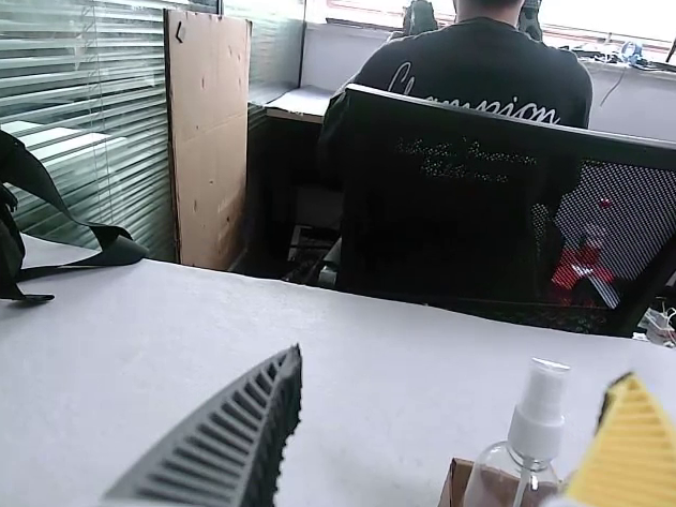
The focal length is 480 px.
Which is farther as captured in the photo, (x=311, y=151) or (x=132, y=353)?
(x=311, y=151)

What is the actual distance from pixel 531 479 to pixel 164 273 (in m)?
0.424

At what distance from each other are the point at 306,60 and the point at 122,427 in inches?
76.01

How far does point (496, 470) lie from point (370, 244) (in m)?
0.483

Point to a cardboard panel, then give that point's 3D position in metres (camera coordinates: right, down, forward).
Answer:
[208,136], at (-0.314, -0.283, 1.172)

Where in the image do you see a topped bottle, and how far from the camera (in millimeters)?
(530, 427), 218 millimeters

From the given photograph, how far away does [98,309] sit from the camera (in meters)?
0.462

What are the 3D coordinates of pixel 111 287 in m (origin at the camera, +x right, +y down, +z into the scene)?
(-0.231, 0.035, 0.495)

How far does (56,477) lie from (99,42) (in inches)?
28.16

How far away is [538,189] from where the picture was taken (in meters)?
0.584

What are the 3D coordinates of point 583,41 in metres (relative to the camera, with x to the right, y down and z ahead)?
(1.039, -0.898, 2.052)

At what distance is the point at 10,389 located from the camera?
1.187ft

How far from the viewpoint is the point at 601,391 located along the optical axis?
43.9cm

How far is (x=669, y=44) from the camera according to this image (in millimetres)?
1976

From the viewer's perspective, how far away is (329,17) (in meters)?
2.009

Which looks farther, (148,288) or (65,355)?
(148,288)

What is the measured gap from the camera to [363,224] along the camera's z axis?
2.245ft

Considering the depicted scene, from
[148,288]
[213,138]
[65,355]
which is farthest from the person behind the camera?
[213,138]

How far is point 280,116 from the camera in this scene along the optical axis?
1.625 meters

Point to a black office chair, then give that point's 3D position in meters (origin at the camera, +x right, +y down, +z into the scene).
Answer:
(455,200), at (0.151, -0.067, 0.620)
